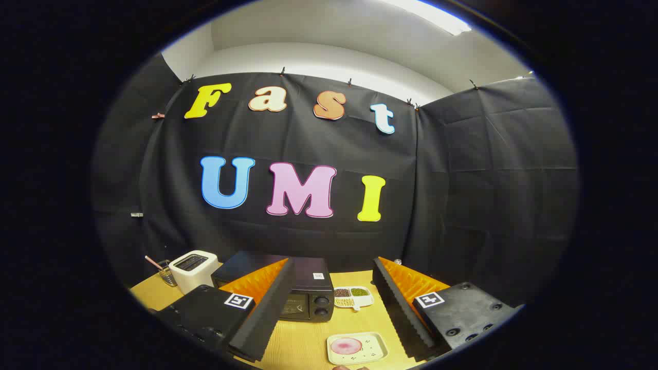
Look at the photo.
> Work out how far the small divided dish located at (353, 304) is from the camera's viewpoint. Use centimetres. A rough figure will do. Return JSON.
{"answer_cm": 48}
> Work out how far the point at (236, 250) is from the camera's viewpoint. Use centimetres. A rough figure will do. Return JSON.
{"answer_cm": 75}
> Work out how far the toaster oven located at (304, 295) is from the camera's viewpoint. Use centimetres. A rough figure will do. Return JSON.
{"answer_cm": 33}
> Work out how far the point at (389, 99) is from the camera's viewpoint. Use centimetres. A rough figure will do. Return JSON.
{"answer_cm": 109}
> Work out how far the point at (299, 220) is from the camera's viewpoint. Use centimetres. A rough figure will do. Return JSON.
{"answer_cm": 86}
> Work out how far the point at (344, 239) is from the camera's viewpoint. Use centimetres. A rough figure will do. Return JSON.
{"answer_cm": 93}
